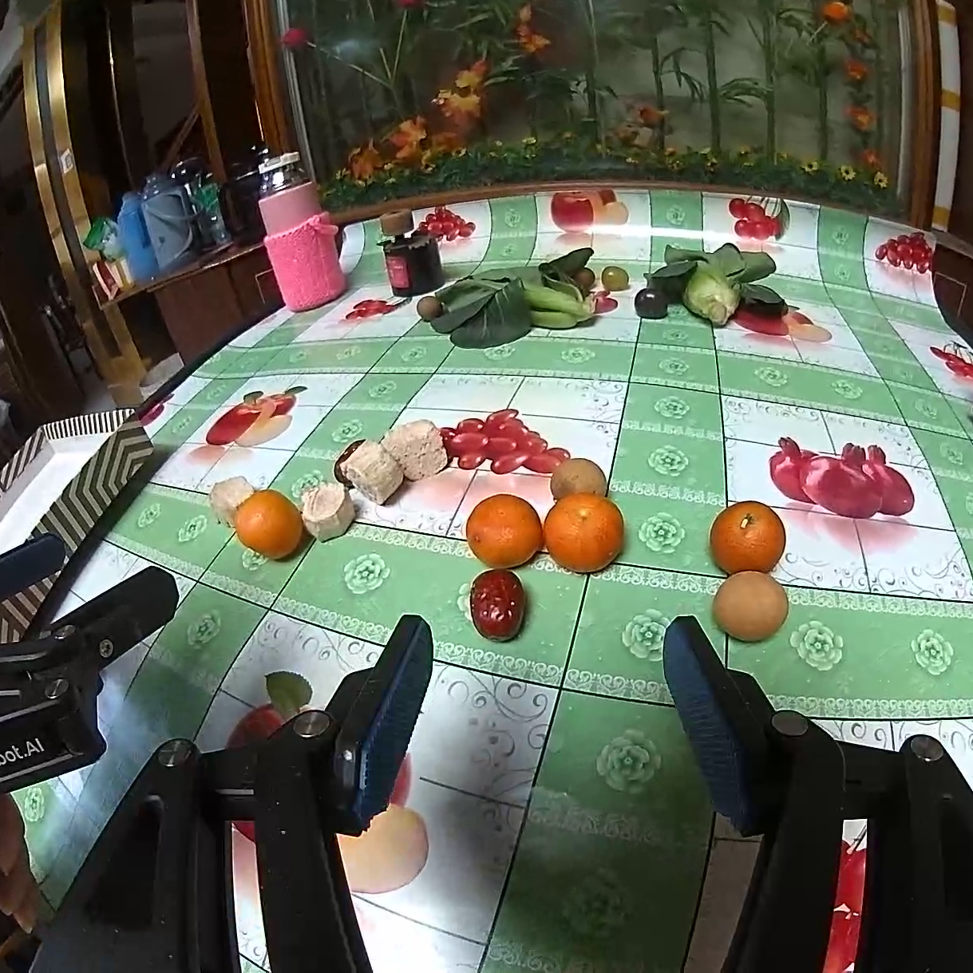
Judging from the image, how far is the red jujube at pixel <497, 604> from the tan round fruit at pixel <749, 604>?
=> 9.1 cm.
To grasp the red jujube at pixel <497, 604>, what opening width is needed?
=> 2.2 cm.
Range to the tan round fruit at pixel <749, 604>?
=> 16.2 cm.
